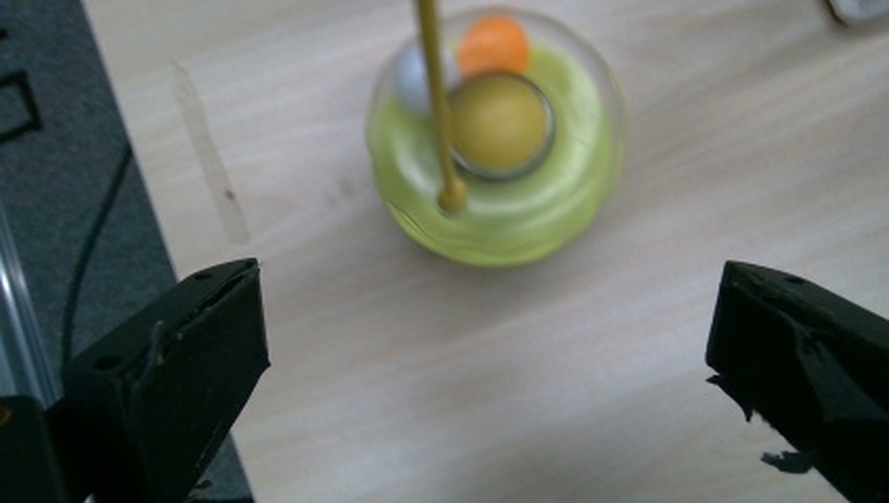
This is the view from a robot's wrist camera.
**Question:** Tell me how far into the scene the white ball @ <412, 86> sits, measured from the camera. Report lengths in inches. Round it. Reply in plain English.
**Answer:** I'd estimate 6 inches.

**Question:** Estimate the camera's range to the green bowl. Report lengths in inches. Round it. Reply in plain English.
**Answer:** Close to 6 inches.

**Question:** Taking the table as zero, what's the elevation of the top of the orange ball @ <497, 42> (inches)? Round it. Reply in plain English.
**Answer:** Its top is 2 inches up.

